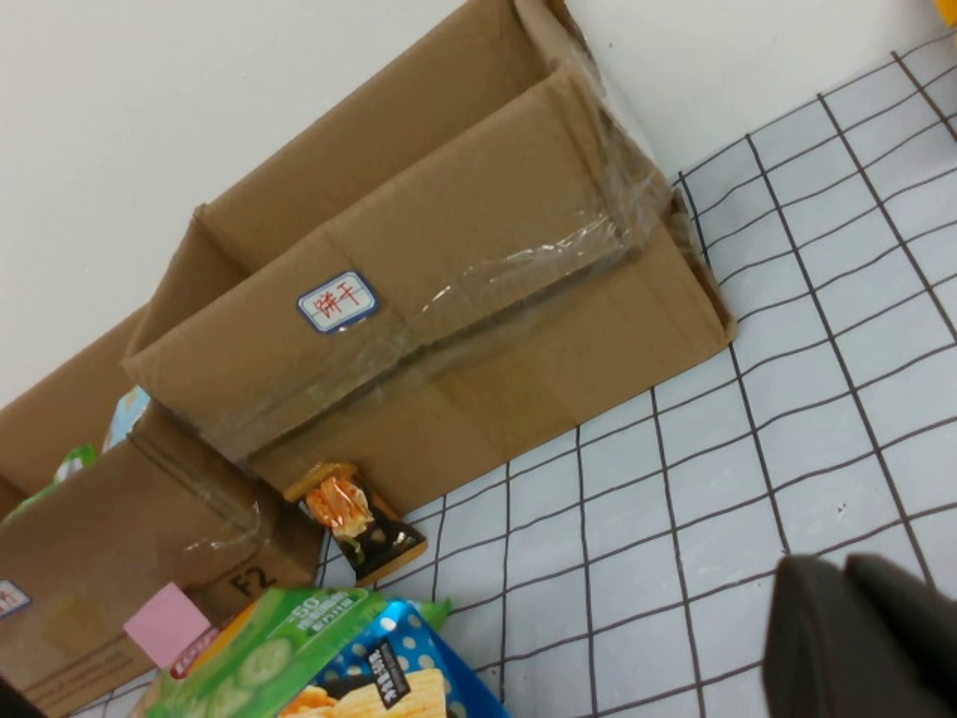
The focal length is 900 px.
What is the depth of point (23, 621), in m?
0.567
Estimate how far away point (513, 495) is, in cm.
51.9
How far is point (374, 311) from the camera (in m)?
0.451
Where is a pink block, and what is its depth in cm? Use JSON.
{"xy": [168, 624], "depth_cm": 54.1}
